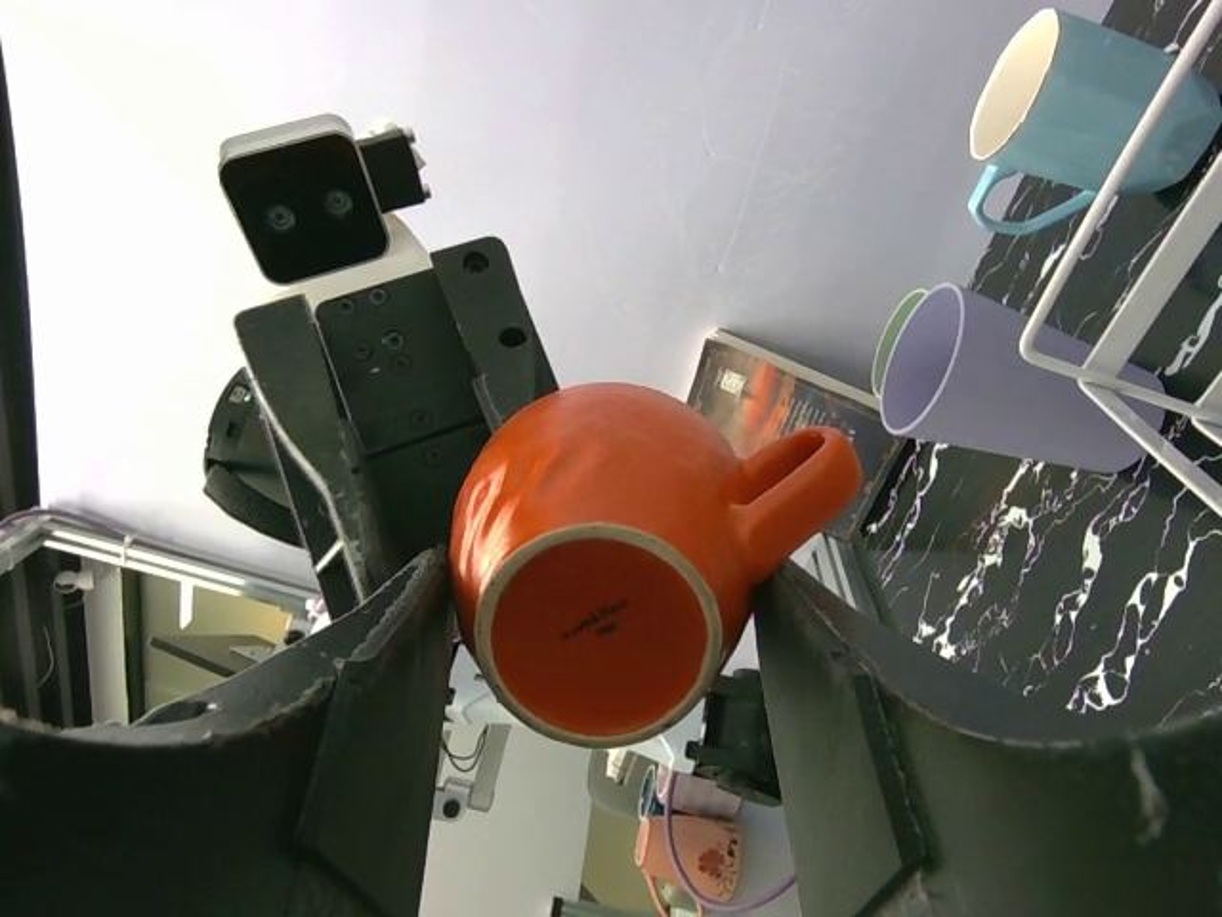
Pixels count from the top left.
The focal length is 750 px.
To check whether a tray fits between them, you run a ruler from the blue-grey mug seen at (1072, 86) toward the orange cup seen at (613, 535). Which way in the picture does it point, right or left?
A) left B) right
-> A) left
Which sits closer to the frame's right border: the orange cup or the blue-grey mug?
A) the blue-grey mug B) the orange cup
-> A) the blue-grey mug
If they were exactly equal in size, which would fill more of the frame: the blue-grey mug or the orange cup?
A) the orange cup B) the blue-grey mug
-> A) the orange cup
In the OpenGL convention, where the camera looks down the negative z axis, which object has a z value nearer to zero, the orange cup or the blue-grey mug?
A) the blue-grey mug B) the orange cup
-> B) the orange cup
